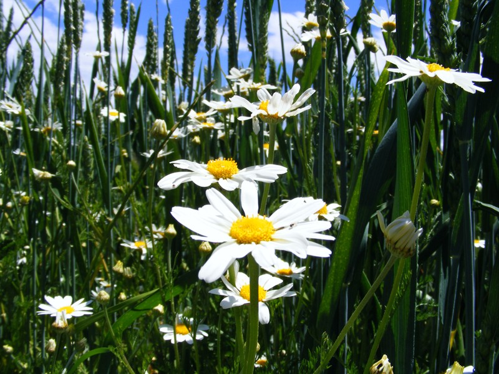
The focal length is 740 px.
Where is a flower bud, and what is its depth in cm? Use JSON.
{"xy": [400, 235], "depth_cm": 15.8}
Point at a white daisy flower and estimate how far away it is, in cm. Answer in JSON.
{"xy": [252, 229], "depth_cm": 16.0}
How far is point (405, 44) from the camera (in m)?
0.198
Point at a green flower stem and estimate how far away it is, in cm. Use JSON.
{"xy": [423, 149], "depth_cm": 16.8}
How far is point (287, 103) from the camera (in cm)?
21.6
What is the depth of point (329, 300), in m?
0.209
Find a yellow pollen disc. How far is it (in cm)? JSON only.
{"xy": [251, 230], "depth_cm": 16.0}
